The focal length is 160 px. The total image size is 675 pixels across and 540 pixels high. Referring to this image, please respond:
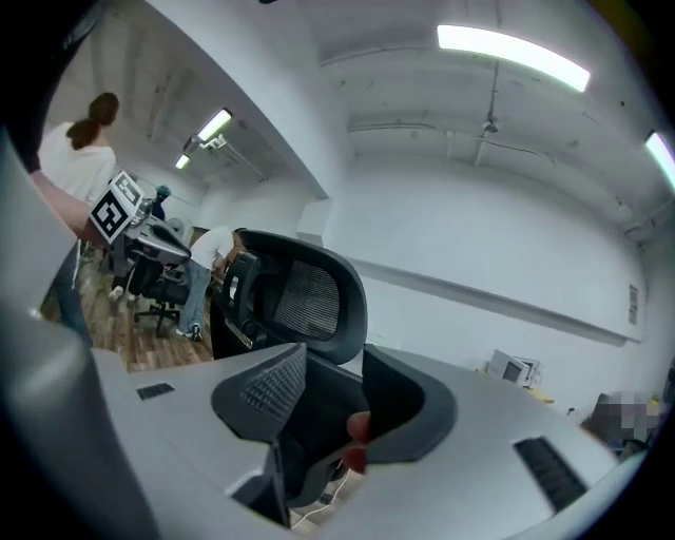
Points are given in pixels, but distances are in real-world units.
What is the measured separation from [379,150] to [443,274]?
2.060m

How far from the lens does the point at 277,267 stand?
0.804ft

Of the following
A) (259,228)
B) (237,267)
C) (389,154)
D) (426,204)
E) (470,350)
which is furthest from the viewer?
(259,228)

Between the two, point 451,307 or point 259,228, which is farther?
point 259,228

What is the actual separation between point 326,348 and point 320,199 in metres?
2.187

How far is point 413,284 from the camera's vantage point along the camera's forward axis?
1.707 m

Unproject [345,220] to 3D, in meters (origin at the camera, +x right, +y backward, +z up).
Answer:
(0.095, -2.091, 0.642)

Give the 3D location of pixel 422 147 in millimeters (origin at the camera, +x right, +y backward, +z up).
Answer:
(1181, -1767, 1709)

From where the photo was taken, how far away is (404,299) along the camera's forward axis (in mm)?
1710

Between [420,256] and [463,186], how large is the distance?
1159 millimetres

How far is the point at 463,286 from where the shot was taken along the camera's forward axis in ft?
4.626

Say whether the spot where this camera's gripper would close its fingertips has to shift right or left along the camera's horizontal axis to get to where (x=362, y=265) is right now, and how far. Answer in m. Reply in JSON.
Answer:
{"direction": "right", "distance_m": 0.304}

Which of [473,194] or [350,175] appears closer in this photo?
[473,194]

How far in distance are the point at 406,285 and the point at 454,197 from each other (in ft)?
4.084

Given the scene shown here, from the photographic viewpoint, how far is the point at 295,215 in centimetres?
254.3

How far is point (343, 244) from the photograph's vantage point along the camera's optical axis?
2.017 m

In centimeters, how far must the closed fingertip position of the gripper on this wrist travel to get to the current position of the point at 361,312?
13.8

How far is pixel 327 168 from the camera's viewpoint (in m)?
1.897

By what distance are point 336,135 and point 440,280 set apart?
88.95 inches

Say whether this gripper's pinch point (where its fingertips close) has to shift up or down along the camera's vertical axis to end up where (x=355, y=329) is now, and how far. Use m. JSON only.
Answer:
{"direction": "down", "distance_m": 0.042}

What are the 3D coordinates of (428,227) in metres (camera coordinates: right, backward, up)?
(1.039, -1.660, 0.476)

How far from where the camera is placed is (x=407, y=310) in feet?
5.461

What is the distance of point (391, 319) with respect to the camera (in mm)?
1706

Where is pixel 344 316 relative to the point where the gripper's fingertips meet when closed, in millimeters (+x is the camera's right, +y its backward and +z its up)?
(16, -130, -21)

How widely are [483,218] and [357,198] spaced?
1630mm

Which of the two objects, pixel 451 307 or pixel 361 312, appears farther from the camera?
pixel 451 307

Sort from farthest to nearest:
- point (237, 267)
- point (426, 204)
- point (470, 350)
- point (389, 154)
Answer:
point (389, 154)
point (426, 204)
point (470, 350)
point (237, 267)
